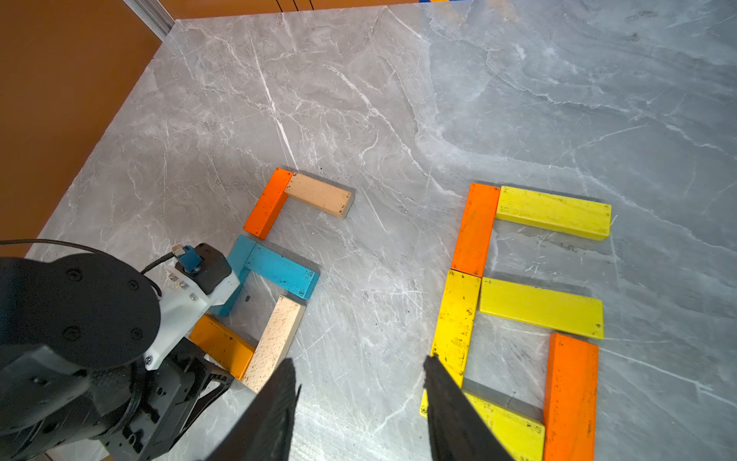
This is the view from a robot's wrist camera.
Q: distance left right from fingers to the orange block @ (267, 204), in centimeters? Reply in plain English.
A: Lining my fingers up with the orange block @ (267, 204) takes a sideways move of 12.3 cm left.
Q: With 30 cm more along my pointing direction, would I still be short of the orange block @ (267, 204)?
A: No.
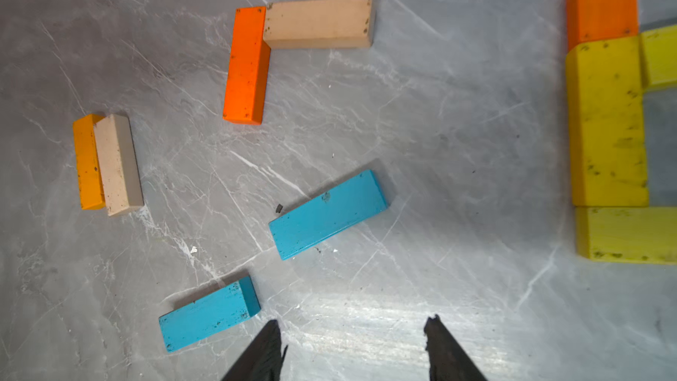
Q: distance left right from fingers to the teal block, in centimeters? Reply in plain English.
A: Lining my fingers up with the teal block takes a sideways move of 2.0 cm left.
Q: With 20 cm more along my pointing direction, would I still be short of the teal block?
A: No.
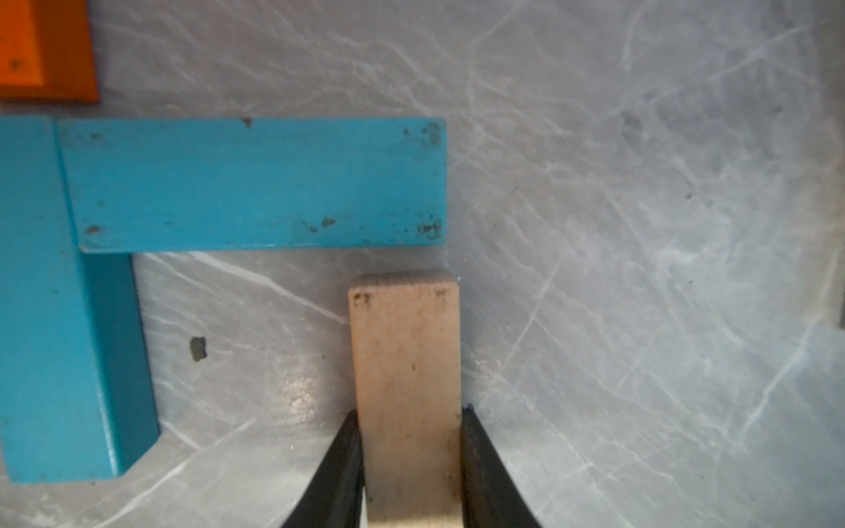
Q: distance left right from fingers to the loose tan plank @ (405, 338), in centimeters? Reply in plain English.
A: Lining my fingers up with the loose tan plank @ (405, 338) takes a sideways move of 0.3 cm left.
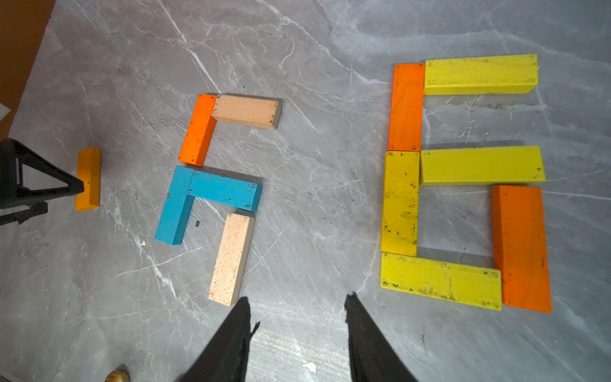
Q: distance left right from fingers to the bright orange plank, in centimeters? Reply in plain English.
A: Lining my fingers up with the bright orange plank takes a sideways move of 13.3 cm left.
